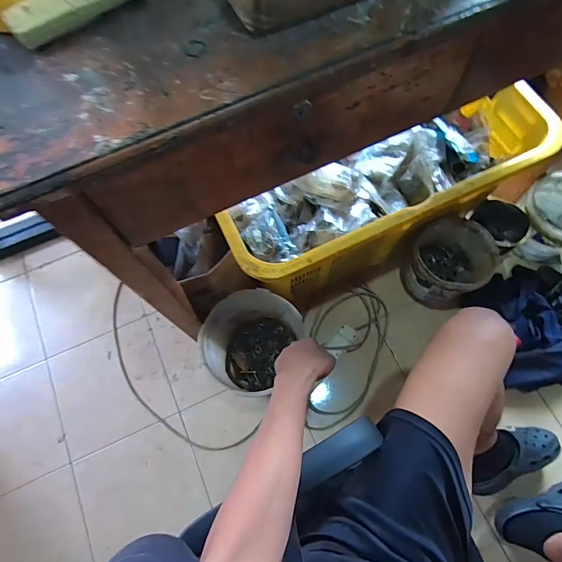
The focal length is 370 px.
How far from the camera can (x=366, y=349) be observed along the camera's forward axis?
103.2cm

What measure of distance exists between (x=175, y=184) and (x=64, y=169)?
0.12 m

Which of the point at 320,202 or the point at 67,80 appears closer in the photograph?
the point at 67,80

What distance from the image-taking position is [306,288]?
3.331 ft

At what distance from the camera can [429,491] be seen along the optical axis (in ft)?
1.44

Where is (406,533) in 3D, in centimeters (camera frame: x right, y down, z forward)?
(15.2, 30.6, 43.1)

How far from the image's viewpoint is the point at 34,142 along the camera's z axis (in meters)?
0.33

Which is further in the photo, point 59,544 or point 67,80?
point 59,544

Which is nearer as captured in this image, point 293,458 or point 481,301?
point 293,458

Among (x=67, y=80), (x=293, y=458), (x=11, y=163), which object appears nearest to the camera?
(x=11, y=163)

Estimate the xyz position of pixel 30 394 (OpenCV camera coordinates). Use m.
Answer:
(-0.717, 0.326, 1.056)

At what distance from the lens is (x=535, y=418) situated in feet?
3.22

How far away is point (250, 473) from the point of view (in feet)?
1.26

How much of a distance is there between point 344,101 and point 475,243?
0.79 m

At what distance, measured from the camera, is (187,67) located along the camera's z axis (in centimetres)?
36.2

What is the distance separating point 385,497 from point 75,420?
0.92m

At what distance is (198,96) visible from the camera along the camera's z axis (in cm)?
35.0

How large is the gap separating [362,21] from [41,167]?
0.34m

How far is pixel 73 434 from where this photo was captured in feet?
3.35

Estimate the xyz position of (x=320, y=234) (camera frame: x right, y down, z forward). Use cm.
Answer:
(9.3, -10.7, 85.6)

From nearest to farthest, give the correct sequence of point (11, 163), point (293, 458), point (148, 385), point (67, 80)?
point (11, 163)
point (67, 80)
point (293, 458)
point (148, 385)

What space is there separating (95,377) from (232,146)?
929mm

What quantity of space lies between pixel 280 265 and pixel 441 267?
0.61m
